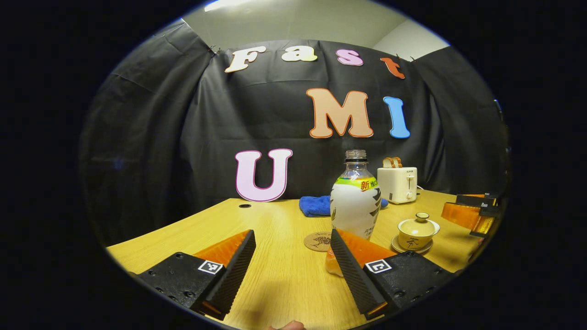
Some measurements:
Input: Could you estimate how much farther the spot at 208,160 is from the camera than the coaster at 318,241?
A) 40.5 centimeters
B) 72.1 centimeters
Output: A)
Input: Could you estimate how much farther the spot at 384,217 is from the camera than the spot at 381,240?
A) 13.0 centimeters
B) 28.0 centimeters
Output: A)
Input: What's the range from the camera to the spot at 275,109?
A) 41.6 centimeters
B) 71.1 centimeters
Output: B)
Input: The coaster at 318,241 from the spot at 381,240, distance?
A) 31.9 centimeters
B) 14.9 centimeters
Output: B)
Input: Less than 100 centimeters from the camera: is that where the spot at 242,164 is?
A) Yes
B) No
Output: A)
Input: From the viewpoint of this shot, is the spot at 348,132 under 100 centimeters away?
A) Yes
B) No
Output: A)
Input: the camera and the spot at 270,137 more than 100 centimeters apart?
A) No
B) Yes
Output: A)
